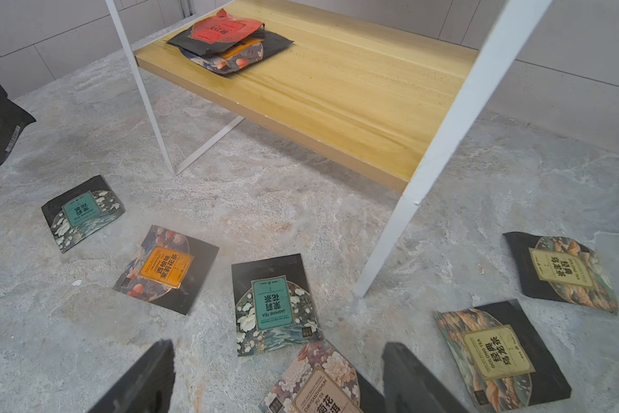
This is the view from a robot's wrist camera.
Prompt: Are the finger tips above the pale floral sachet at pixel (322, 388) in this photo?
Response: Yes.

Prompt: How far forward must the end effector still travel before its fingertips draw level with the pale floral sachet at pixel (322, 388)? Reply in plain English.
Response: Along the tool axis, the pale floral sachet at pixel (322, 388) sits beyond the tool tip by 8.9 centimeters.

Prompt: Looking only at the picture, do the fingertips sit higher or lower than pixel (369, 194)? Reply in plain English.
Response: The fingertips are lower in the picture.

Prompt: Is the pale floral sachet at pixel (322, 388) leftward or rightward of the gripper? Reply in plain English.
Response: For alignment with the pale floral sachet at pixel (322, 388), the direction of travel is right.

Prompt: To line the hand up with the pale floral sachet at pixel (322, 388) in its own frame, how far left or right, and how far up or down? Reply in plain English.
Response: To line the gripper up with the pale floral sachet at pixel (322, 388) in its own frame, it should move 3.9 centimeters to the right and 16.8 centimeters down.

